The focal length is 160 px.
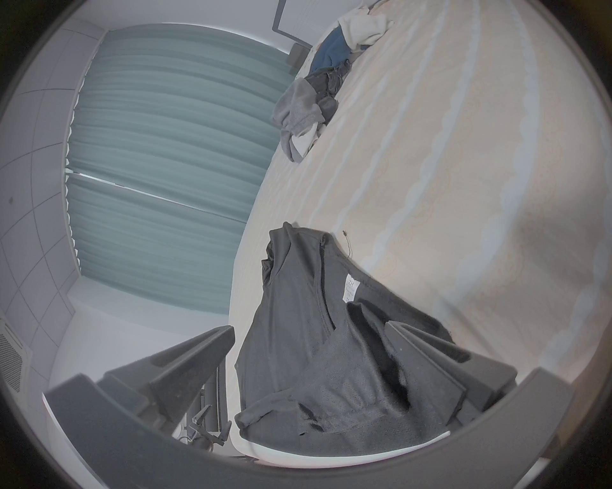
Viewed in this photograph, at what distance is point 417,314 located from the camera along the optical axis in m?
0.10

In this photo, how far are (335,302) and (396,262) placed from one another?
0.09 meters

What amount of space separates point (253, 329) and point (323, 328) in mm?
338

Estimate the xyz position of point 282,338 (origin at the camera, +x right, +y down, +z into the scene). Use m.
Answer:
(-0.042, 0.168, 0.269)

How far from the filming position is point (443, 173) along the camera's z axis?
10.6 centimetres

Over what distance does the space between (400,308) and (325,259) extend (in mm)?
122

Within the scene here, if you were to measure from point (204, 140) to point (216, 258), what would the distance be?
1.29 metres

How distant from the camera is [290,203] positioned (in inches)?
16.57

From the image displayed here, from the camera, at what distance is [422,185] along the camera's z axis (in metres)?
0.12

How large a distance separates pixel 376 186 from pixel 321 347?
19.5cm

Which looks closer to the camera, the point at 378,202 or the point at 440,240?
the point at 440,240

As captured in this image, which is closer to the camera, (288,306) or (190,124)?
(288,306)

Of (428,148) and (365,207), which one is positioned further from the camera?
(365,207)

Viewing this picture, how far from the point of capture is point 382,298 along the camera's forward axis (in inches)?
5.18

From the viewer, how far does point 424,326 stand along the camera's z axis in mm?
92

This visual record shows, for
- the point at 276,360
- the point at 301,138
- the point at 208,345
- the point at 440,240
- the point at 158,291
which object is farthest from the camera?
the point at 158,291

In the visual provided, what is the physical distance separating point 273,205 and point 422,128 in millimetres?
548

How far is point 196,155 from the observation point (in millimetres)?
1231

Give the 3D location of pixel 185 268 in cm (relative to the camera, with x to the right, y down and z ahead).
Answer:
(-148.9, 30.6, 175.3)

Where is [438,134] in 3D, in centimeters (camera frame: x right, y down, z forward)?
(12.6, -10.4, 11.1)

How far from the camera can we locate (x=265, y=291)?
15.65 inches

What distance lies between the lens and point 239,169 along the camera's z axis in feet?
4.66

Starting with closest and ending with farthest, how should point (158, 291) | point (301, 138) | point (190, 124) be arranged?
1. point (301, 138)
2. point (190, 124)
3. point (158, 291)
